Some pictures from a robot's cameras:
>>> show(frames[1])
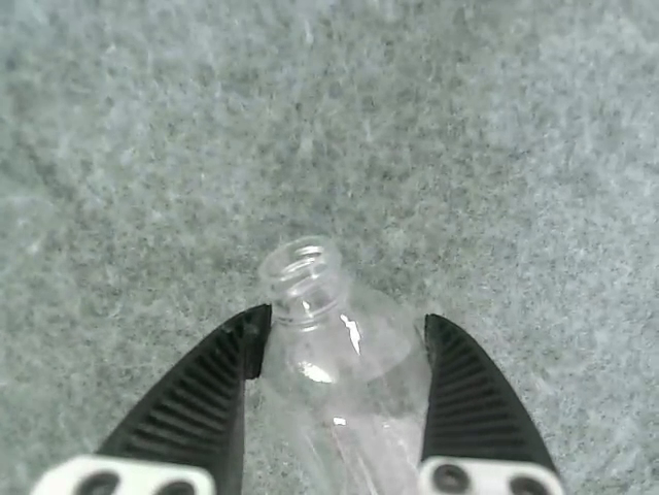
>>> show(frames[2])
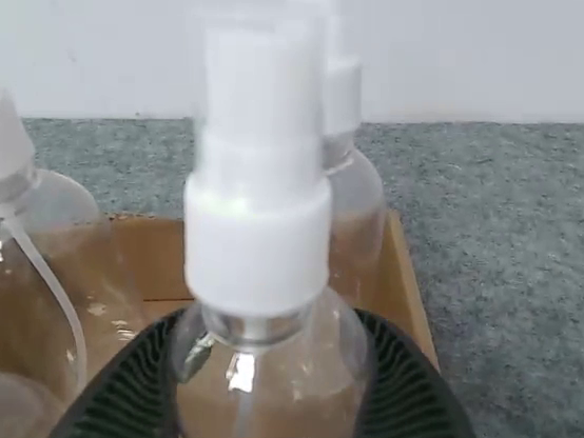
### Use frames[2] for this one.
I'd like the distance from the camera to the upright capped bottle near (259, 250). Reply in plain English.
It's 2.8in away.

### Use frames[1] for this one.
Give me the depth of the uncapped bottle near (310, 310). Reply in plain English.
That's 5.3in.

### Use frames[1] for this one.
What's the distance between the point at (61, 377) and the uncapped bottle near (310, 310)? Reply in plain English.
Just about 2.9in.

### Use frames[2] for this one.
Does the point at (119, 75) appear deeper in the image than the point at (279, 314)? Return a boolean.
true

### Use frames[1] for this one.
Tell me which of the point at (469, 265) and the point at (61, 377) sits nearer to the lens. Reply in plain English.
The point at (61, 377).

